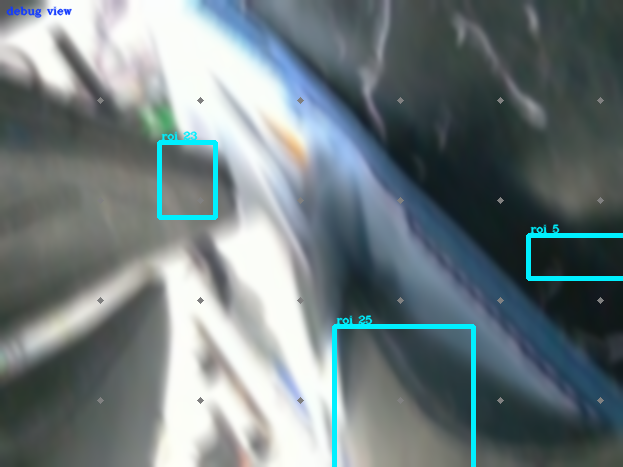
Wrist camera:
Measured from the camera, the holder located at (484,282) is 9.7cm away.
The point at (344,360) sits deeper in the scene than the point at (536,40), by 6.4cm.
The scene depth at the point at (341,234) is 12.8cm.
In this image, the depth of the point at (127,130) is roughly 14.5cm.
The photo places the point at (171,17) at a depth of 14.1cm.
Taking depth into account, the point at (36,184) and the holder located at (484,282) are 8.6cm apart.
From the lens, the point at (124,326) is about 10.7cm away.
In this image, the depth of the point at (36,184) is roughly 13.4cm.
